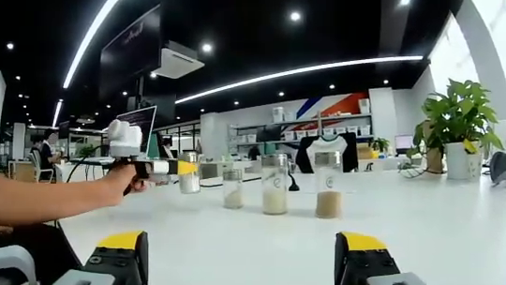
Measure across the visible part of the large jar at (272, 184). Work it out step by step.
True span ≈ 4.7 cm
Edge pixels: (262, 184), (286, 184)
Apparent span = 286 - 262 = 24 px
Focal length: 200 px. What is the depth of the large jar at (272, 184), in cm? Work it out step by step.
Distance from the camera = focal length · true span / apparent span = 200 · 4.7 / 24 = 39.2 cm
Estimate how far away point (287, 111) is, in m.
5.597
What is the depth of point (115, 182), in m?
0.301
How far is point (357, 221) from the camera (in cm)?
27.8
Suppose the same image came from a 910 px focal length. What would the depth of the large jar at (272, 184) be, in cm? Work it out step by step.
Distance from the camera = focal length · true span / apparent span = 910 · 4.7 / 24 = 178.2 cm
